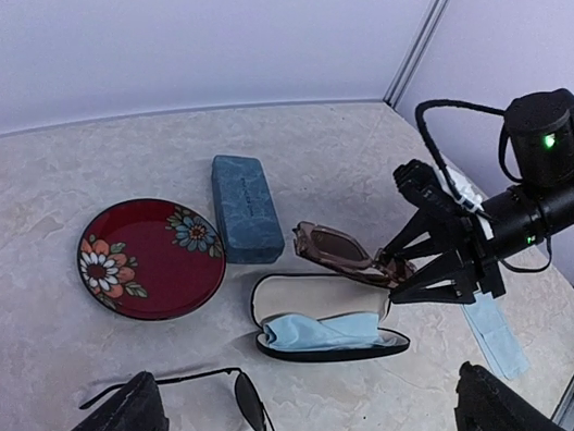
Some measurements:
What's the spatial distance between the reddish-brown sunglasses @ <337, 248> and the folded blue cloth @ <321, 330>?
Estimated: 4.1 inches.
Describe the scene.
A black robotic hand holds a pair of brown sunglasses over an open case with a light blue cloth inside. Around it on a pale, stone-like surface are a red floral plate, a blue box, another pair of dark glasses and another light blue cloth. A plain pale wall is behind.
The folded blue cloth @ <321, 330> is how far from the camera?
It's roughly 14.8 inches from the lens.
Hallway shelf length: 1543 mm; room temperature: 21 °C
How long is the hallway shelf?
The hallway shelf is 1543 mm long.
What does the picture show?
A black robotic hand is holding brown sunglasses above an open glasses case on a pale tabletop with a plate, a box and other items.
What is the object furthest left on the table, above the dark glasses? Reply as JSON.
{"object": "red plate with painted flowers"}
